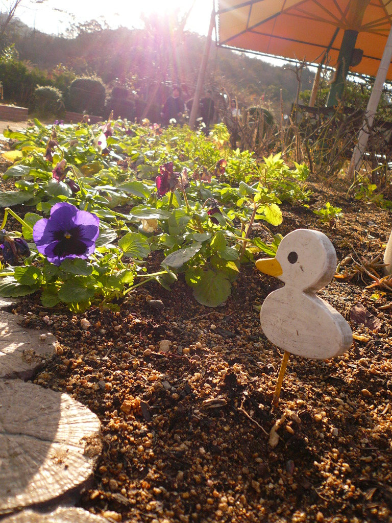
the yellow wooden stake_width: 4 mm
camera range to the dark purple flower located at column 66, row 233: 481 mm
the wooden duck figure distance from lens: 398 mm
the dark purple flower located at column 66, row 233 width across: 61 mm
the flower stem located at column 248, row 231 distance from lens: 587 mm
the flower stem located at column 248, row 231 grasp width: 5 mm
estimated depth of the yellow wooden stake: 418 mm
